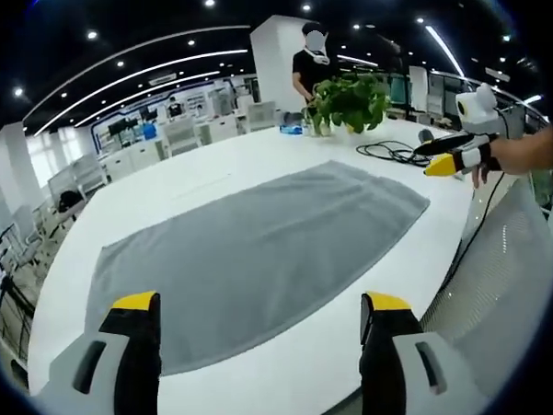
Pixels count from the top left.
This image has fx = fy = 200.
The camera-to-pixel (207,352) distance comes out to 166 mm.
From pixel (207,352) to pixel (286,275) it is 148 mm.
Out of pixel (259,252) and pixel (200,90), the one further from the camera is pixel (200,90).
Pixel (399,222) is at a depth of 315 mm.
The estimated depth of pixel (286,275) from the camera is 257 mm.
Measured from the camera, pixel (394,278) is 222 mm away.
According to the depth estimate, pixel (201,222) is 393 mm from the camera.
